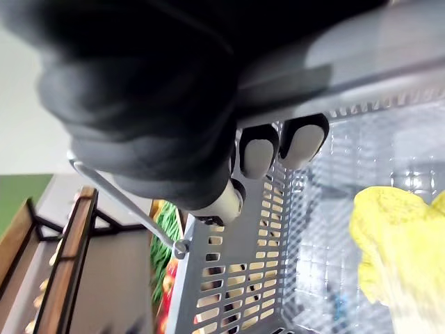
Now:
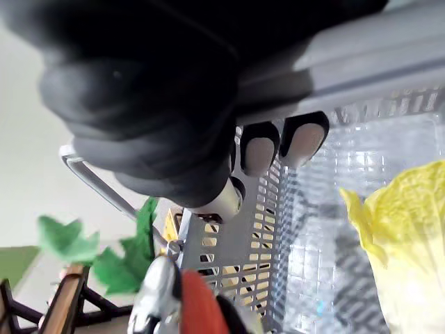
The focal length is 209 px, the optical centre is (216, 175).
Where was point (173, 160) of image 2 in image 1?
on the gripper
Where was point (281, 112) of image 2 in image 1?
on the gripper
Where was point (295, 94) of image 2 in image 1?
on the gripper
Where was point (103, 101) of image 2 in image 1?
on the gripper
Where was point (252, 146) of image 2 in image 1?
on the gripper
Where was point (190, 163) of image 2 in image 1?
on the gripper
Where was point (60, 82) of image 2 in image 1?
on the gripper
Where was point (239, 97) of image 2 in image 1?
on the gripper
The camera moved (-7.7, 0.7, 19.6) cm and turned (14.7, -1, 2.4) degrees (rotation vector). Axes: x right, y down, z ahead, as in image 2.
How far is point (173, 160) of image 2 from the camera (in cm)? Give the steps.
In image 1: it moves with the camera, so can't triangulate
Depth by eye: about 5.9 cm
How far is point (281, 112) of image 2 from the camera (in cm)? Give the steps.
In image 1: it moves with the camera, so can't triangulate
Depth by eye: about 7.1 cm
